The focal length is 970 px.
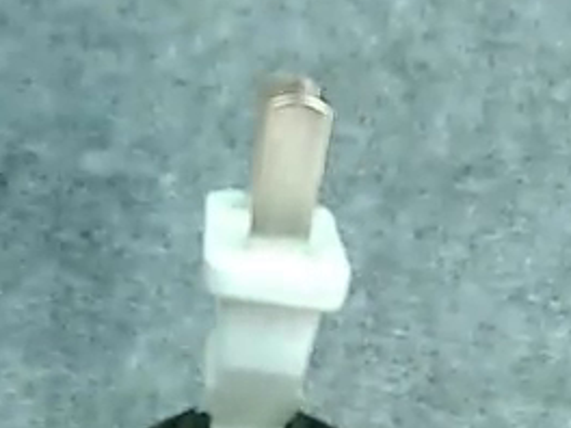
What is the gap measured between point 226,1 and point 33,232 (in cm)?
5.0

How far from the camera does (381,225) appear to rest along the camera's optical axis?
0.17 m

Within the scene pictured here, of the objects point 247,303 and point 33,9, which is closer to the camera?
point 247,303

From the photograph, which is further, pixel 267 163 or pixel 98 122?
pixel 98 122

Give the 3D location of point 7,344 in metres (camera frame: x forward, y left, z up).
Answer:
(0.165, 0.047, -0.022)

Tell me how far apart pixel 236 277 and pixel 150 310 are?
6.6 centimetres

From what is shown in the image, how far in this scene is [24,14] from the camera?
0.526 ft

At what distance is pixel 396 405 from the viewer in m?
0.17

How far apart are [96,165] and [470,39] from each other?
0.07 metres

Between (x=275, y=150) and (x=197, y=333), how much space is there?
7.4 cm

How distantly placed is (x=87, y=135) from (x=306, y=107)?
0.239 ft

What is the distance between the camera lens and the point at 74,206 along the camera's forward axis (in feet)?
0.53

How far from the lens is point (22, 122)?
0.527 ft

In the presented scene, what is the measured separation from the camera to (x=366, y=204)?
166mm

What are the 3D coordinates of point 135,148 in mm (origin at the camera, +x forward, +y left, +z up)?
(162, 25, 11)

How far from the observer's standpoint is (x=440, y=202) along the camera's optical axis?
0.17 m

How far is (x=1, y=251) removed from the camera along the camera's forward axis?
163 millimetres

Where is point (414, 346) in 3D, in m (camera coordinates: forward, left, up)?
(0.169, -0.023, -0.023)

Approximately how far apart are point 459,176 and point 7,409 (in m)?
0.09

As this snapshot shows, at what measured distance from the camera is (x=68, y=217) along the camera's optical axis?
0.533 ft

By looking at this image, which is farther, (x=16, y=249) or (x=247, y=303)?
(x=16, y=249)
